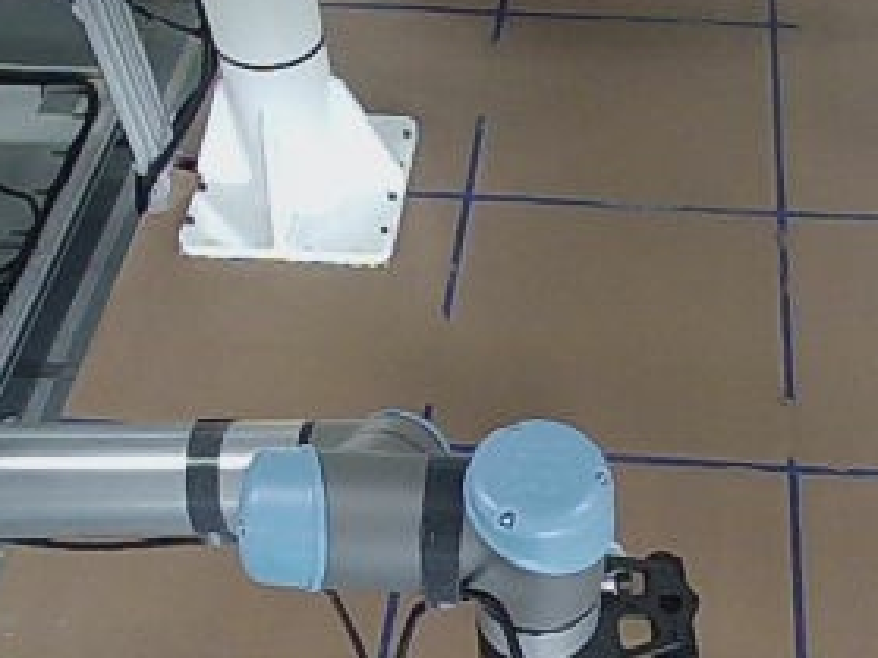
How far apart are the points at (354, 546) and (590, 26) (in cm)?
131.6
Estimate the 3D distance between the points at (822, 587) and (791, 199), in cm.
57.1
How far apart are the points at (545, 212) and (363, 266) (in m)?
0.240
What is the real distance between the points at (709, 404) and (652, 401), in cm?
6.3
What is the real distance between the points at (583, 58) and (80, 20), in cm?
68.1
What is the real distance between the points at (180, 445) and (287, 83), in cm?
71.6
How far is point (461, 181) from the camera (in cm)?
150.5
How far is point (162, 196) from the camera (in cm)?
146.1
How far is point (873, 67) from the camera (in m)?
1.644
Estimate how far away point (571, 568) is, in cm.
59.6
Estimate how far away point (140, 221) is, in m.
1.452
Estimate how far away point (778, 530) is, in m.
1.194
